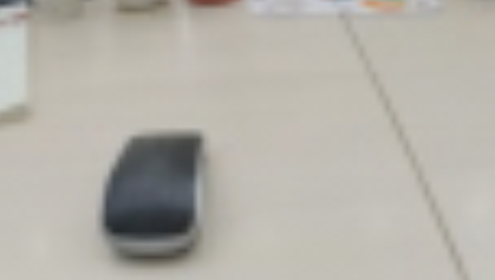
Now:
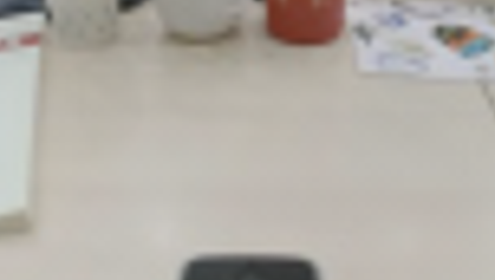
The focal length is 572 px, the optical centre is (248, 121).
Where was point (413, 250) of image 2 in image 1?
[272, 105]
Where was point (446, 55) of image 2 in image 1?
[317, 1]
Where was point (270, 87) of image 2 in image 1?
[188, 31]
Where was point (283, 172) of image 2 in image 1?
[192, 73]
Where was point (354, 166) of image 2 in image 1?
[239, 66]
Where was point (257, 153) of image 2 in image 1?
[175, 65]
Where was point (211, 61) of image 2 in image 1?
[148, 20]
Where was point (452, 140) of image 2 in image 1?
[311, 48]
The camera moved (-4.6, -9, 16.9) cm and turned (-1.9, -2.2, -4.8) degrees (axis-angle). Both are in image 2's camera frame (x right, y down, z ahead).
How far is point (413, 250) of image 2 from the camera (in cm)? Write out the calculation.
In image 1: (272, 105)
Lens distortion: too large to triangulate
Estimated depth ≈ 27.6 cm
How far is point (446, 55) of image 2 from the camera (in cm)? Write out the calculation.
In image 1: (317, 1)
Lens distortion: too large to triangulate
Estimated depth ≈ 43.7 cm
